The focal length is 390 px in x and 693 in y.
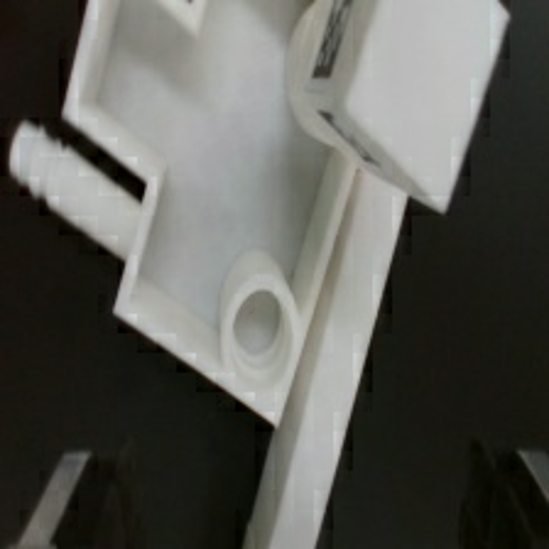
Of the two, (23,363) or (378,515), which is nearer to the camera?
(23,363)

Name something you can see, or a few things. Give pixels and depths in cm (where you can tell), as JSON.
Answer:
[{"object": "round peg", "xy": [62, 177], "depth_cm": 14.9}, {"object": "long bar", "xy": [332, 417], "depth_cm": 17.0}, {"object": "ring-shaped socket", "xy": [253, 319]}, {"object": "chunky block", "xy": [405, 87], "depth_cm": 9.3}]

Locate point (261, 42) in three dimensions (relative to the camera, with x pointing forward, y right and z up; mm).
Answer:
(170, -8, 56)

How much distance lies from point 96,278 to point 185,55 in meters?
0.067

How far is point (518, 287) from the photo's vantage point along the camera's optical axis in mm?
215

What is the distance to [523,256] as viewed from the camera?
0.697 feet

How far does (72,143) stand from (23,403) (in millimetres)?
70

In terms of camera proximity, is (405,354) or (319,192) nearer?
(319,192)

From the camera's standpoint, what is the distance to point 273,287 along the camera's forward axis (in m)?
0.157

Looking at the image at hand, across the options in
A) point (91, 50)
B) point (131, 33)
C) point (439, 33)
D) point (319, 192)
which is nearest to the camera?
point (439, 33)

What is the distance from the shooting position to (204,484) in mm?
195

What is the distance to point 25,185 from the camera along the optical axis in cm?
16.2

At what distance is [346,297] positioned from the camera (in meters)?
0.164

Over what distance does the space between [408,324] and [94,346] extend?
6.08 inches

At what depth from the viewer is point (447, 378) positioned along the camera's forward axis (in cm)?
21.4

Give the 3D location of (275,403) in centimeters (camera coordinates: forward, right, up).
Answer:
(16.4, -0.1, -3.2)

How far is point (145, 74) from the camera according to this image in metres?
0.163

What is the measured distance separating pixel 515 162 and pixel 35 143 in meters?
0.224
